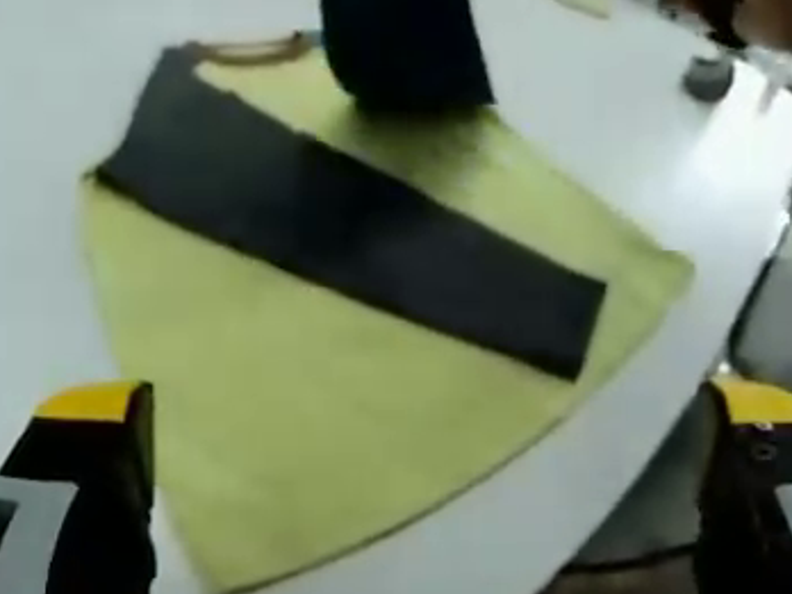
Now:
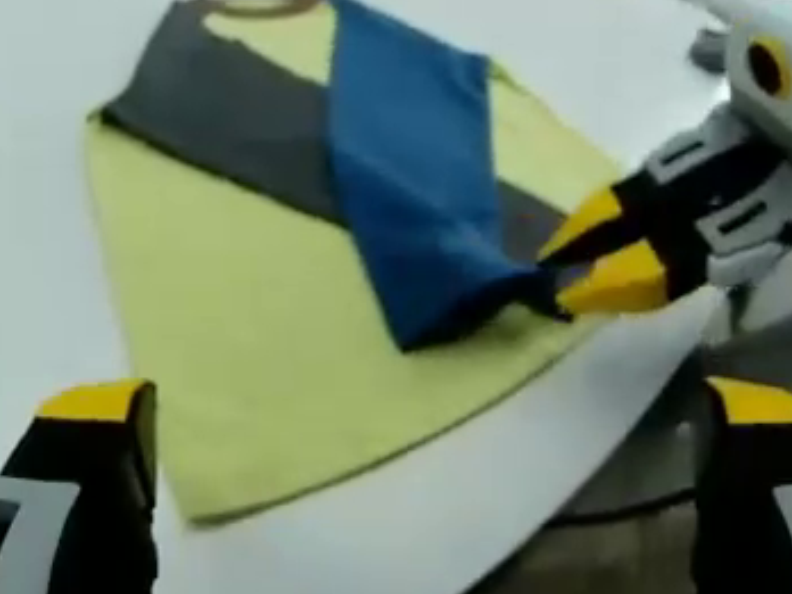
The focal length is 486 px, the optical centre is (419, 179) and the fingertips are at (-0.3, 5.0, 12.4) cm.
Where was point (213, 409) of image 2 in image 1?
[229, 481]
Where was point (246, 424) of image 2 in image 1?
[263, 494]
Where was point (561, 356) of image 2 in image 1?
[566, 415]
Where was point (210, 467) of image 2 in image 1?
[228, 537]
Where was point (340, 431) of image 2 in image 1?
[354, 497]
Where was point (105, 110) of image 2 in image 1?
[100, 168]
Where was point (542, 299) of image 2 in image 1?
[544, 357]
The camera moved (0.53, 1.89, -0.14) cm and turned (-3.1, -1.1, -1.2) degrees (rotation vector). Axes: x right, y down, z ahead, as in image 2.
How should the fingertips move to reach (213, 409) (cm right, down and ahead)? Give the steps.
In image 1: (229, 481)
Lens distortion: too large to triangulate
Depth by eye ≈ 16.0 cm
Right of the camera ≈ -7.9 cm
Down from the camera ≈ 8.9 cm
From the fingertips = (right, down, depth) − fingertips = (-7.9, 8.9, 16.0) − (-0.3, 5.0, 12.4) = (-7.6, 3.9, 3.6) cm
Between the fingers? no
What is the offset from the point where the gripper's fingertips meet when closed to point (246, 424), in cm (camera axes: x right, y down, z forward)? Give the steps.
In image 1: (263, 494)
Lens distortion: too large to triangulate
Depth by eye ≈ 16.0 cm
Right of the camera ≈ -6.6 cm
Down from the camera ≈ 9.4 cm
From the fingertips = (right, down, depth) − fingertips = (-6.6, 9.4, 16.0) − (-0.3, 5.0, 12.4) = (-6.3, 4.4, 3.6) cm
Between the fingers? no
